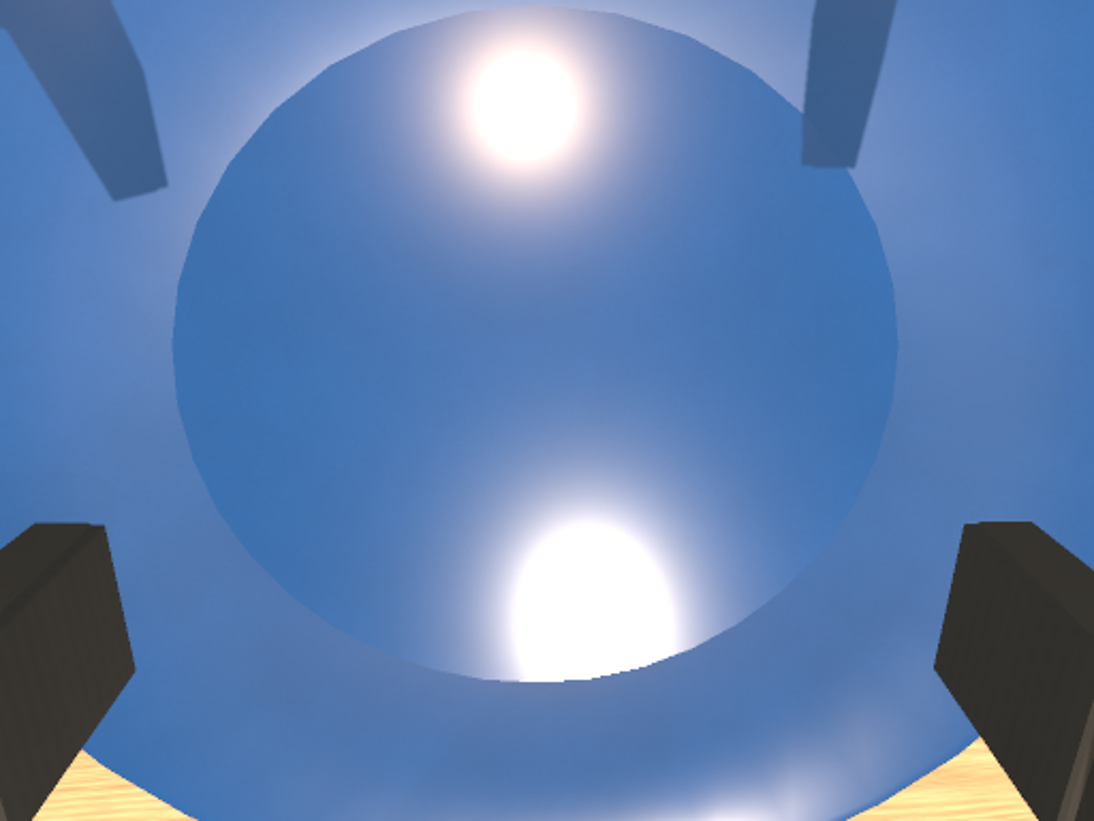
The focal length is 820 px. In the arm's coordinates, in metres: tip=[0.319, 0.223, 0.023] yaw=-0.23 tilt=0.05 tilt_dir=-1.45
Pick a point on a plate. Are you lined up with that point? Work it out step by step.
Plate: pixel (543, 383)
Spot straight below the gripper: (531, 403)
Offset right in the image ≈ 0.003 m
Offset up in the image ≈ 0.005 m
Image right, in the arm's axes = (cos(yaw), sin(yaw)) = (cos(-0.23), sin(-0.23)) = (0.974, -0.228)
Image up, in the arm's axes = (-sin(yaw), cos(yaw)) = (0.228, 0.974)
Move = offset right × image right + offset up × image up = 0.003 × (0.974, -0.228) + 0.005 × (0.228, 0.974) = (0.004, 0.004) m
New position = tip + move = (0.319, 0.223) + (0.004, 0.004) = (0.323, 0.227) m
Distance to move = √(0.004² + 0.004²) = 0.006 m
Lined up (within 0.02 m)? 0.006 < 0.02, so yes
